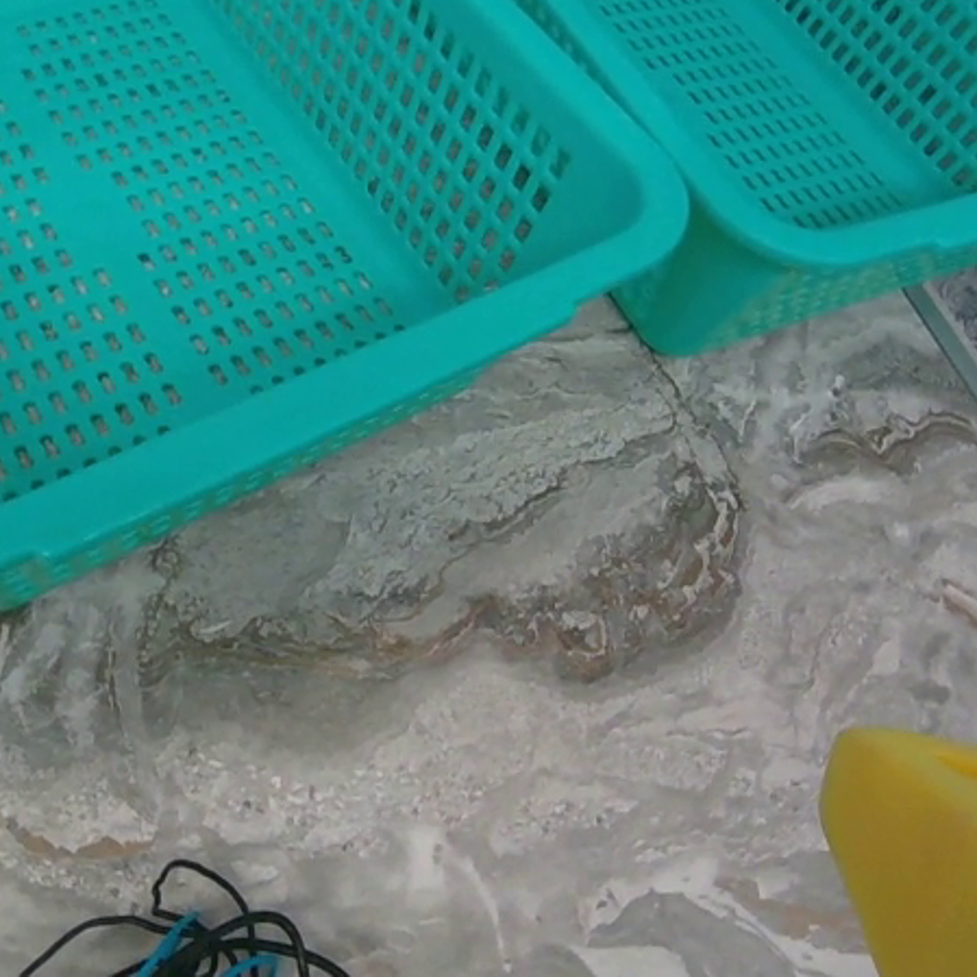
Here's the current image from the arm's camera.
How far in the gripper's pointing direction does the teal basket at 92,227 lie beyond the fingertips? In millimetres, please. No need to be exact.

About 271 mm, forward only.

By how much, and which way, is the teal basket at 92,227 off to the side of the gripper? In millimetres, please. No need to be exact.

About 120 mm to the left, I think.

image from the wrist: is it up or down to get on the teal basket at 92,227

It's up.

